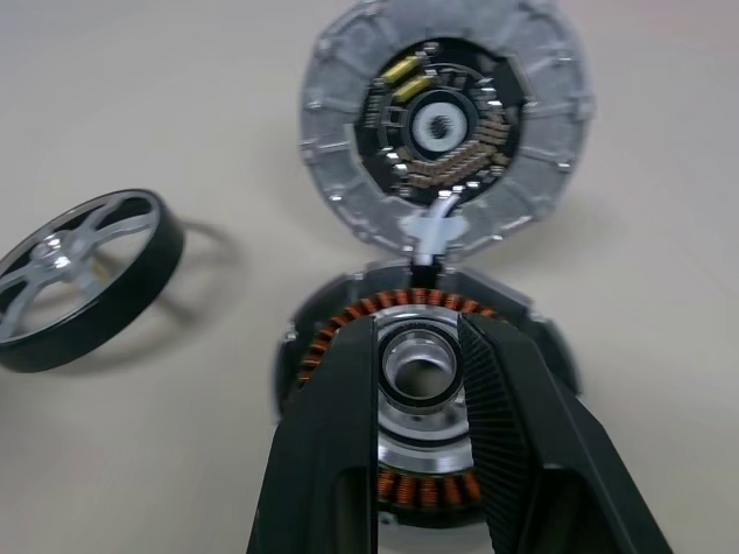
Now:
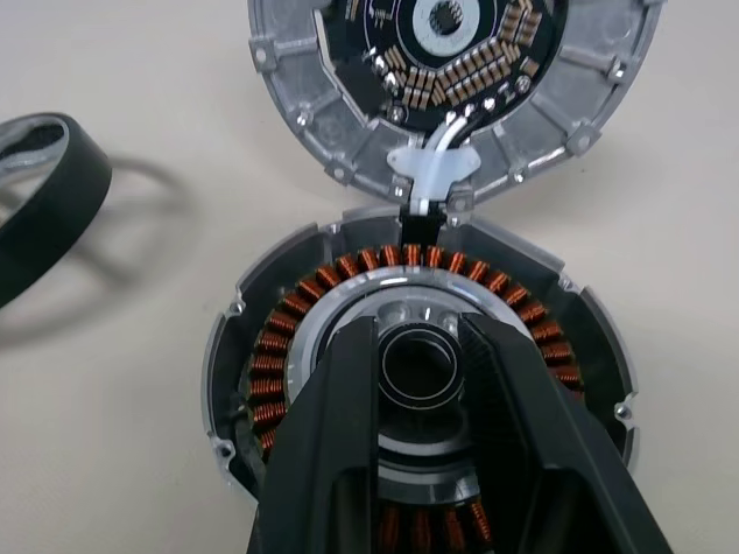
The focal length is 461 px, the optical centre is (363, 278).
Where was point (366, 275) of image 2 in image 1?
[382, 312]
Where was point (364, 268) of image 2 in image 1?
[381, 306]
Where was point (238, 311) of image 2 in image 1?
[290, 338]
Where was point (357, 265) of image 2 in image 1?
[375, 304]
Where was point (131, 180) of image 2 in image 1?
[194, 239]
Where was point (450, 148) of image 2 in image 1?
[445, 216]
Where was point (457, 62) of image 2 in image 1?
[450, 156]
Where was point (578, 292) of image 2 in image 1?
[544, 322]
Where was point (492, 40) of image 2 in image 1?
[475, 141]
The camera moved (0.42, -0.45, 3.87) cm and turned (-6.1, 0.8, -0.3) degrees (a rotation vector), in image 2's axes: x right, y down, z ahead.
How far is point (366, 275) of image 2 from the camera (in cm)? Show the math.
Same point in image 1: (382, 312)
Lens distortion: small
Without the rotation = (382, 312) rotated by (6.1, -0.8, 0.3) degrees = (375, 263)
Disparity in y = 263 - 275 = -12 px
Pixels from centre = 263 - 278 = -15 px
Depth = (focal length * move down - pixels from centre * move ahead) / disparity = (461 * (-0.45) - (-15) * 3.87) / (-12) = (-207.45 - (-58.05)) / (-12) = -149.4 / (-12) = 12.5 cm
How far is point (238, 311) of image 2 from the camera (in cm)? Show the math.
Same point in image 1: (290, 338)
Lens distortion: small
Without the rotation = (290, 338) rotated by (6.1, -0.8, 0.3) degrees = (284, 288)
Disparity in x = 284 - 238 = 46 px
Pixels from centre = 284 - 363 = -79 px
Depth = (focal length * move right - pixels from centre * move ahead) / disparity = (461 * 0.42 - (-79) * 3.87) / 46 = (193.62 - (-305.73)) / 46 = 499.35 / 46 = 10.9 cm
